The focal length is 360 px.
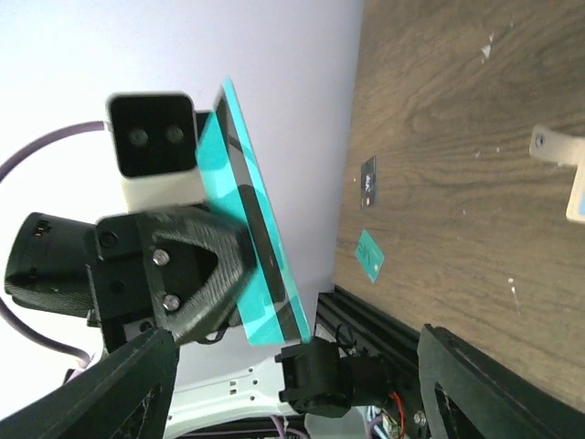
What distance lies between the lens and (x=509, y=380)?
0.065m

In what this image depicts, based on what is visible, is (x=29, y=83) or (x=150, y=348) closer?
(x=150, y=348)

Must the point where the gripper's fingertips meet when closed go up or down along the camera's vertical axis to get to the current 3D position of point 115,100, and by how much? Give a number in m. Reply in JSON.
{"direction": "up", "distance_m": 0.091}

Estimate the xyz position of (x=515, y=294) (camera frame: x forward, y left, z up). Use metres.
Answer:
(0.318, -0.203, -0.068)

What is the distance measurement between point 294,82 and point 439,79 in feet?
1.187

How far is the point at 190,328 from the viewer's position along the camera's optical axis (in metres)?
0.146

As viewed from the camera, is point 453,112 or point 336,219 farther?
point 336,219

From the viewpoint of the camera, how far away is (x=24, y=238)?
0.220m

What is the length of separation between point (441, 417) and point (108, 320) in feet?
0.494

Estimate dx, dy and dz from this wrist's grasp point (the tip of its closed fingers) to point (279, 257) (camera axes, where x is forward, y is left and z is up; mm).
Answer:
(9, 5, 23)

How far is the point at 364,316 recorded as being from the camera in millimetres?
586

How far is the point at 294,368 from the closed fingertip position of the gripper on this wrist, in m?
0.382

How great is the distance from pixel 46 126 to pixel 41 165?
0.079m

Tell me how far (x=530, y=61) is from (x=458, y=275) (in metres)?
0.221

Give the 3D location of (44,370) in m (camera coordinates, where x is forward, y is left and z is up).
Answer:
(0.655, 0.457, -0.281)

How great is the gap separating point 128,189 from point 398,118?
46.0 cm

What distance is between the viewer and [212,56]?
0.708 meters

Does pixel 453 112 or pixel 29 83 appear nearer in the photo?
pixel 453 112

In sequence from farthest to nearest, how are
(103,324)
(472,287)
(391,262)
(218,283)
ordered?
(391,262), (472,287), (103,324), (218,283)

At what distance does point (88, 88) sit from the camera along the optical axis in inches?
25.71

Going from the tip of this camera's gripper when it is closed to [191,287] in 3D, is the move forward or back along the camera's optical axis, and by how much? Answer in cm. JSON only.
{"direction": "forward", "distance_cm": 6.7}

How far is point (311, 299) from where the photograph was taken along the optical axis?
0.787 m

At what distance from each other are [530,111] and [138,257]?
1.149ft

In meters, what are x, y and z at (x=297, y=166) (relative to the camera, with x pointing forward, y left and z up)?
(0.763, -0.015, 0.112)

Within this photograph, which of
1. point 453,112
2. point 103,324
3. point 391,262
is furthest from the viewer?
point 391,262

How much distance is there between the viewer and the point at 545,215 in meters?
0.299

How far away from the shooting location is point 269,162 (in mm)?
749
